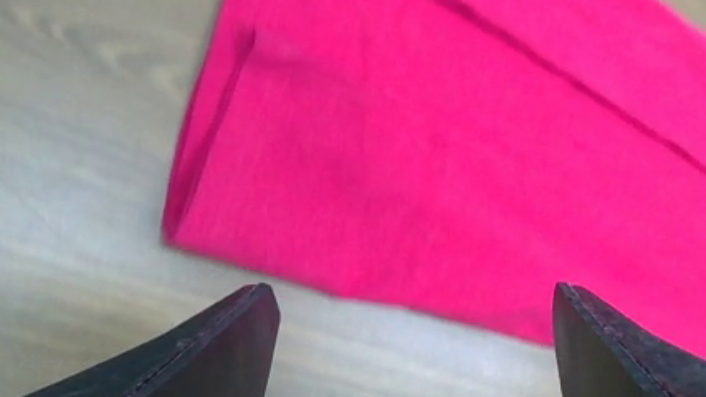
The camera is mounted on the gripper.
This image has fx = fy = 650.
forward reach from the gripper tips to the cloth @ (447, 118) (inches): 7.5
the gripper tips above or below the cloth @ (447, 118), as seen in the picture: below
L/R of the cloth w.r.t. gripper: right
